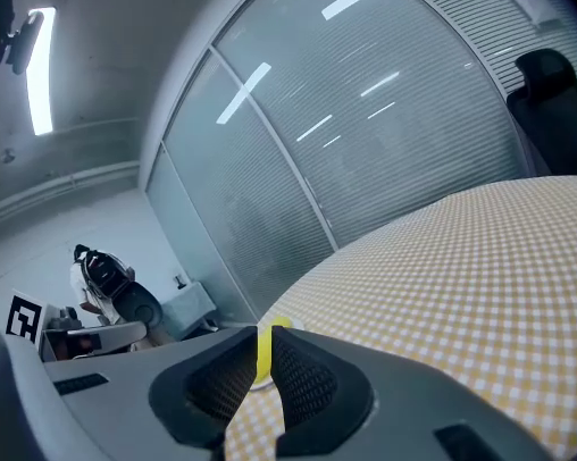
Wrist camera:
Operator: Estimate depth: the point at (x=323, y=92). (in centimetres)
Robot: 73.3 centimetres
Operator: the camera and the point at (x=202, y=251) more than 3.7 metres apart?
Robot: no
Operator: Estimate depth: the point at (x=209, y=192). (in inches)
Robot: 52.7 inches
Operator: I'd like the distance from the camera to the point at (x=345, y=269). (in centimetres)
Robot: 50.6 centimetres
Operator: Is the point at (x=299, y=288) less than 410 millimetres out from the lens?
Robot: no
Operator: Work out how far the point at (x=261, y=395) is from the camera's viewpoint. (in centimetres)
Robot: 19.3 centimetres
